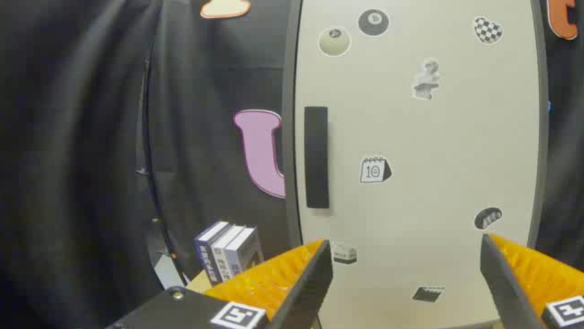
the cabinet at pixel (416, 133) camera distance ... 35 centimetres.
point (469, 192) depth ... 34 centimetres.
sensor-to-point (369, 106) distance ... 36 centimetres.
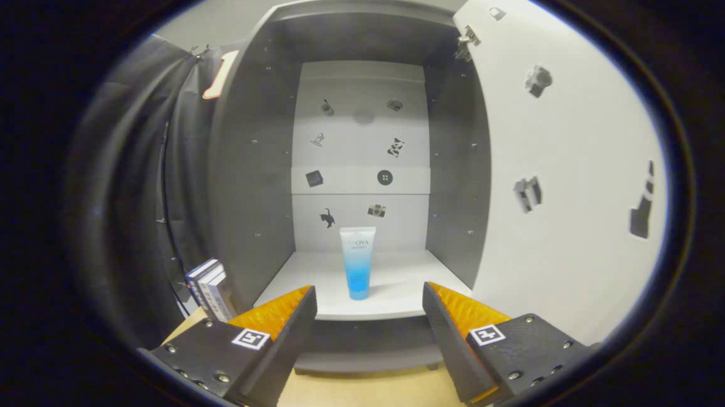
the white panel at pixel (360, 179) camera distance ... 50 centimetres.
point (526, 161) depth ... 17 centimetres.
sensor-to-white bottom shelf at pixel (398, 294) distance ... 29 centimetres.
